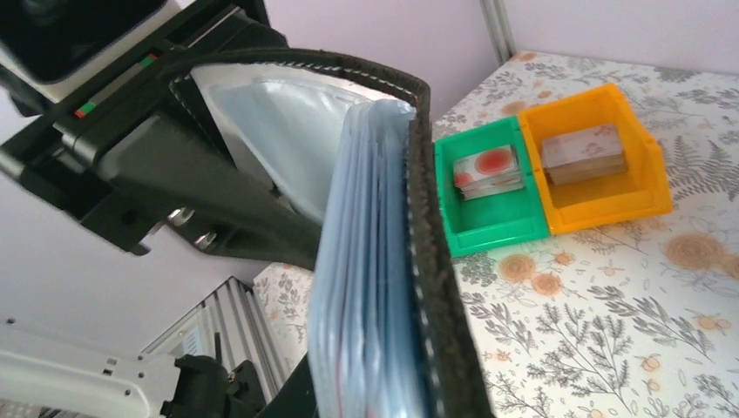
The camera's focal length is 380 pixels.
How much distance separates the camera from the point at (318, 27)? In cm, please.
60.4 centimetres.
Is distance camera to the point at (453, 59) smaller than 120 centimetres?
Yes.
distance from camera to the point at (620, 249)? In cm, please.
41.1 centimetres.
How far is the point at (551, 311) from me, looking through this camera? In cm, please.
40.6 centimetres.
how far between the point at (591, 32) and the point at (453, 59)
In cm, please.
24.2 centimetres.
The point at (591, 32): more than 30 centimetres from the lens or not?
Yes.
